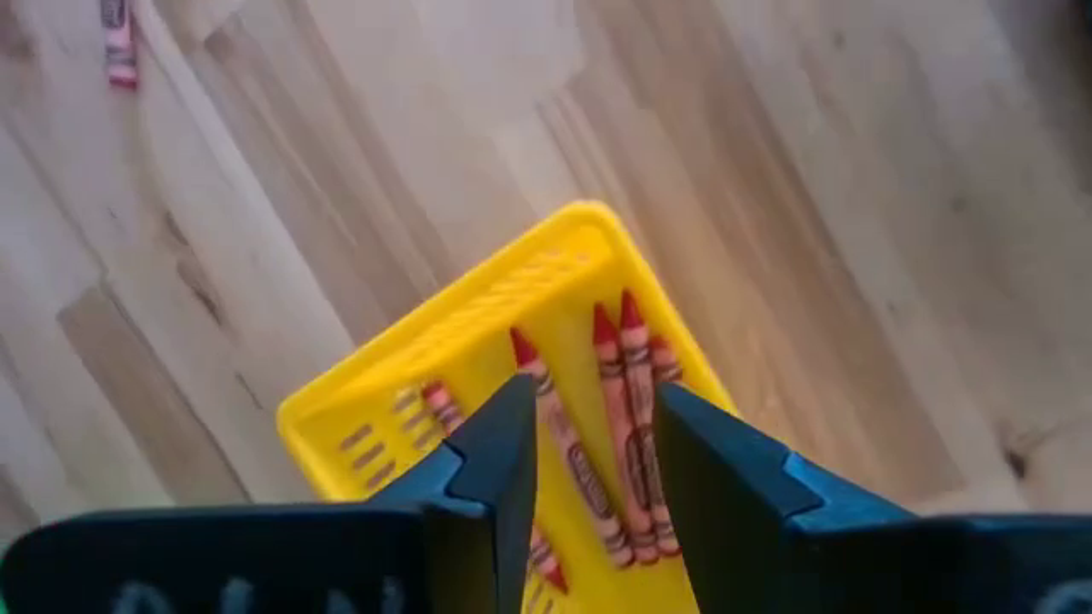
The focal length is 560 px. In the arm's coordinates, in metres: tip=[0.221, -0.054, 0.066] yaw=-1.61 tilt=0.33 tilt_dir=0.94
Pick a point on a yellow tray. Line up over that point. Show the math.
Yellow tray: at (393, 410)
Where the gripper would land: (650, 329)
Error right in the image ≈ -0.083 m
Error up in the image ≈ -0.029 m
Image right, in the arm's axes = (cos(yaw), sin(yaw)) = (cos(-1.61), sin(-1.61)) = (-0.039, -0.999)
Image up, in the arm's axes = (-sin(yaw), cos(yaw)) = (0.999, -0.039)
Move = error right × image right + error up × image up = -0.083 × (-0.039, -0.999) + (-0.029) × (0.999, -0.039) = (-0.026, 0.084) m
Goal = tip + move = (0.221, -0.054) + (-0.026, 0.084) = (0.195, 0.030) m
Distance to move = √((-0.026)² + 0.084²) = 0.088 m
Already lined up (within 0.02 m)? 0.088 ≥ 0.02, so no
